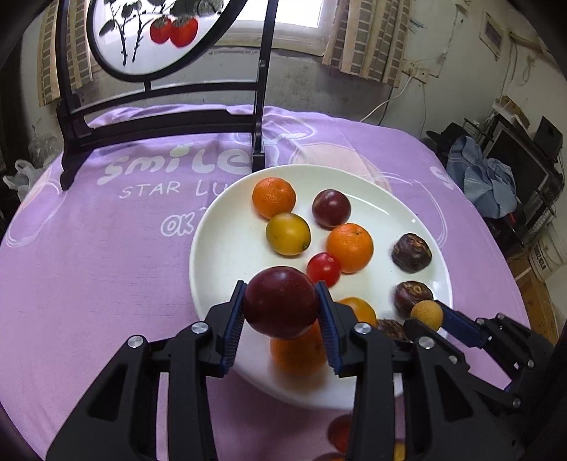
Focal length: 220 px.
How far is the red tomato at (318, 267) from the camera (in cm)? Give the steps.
Real size ~ 2.8 cm
Opposite edges: (307, 264), (340, 273)
Size in the image = sqrt((340 - 307)**2 + (273 - 264)**2) = 34 px
Distance from the camera = focal length * real size / size in the image = 220 * 2.8 / 34 = 18.1 cm
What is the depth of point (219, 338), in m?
0.073
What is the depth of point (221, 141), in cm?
31.7
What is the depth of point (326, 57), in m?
0.599
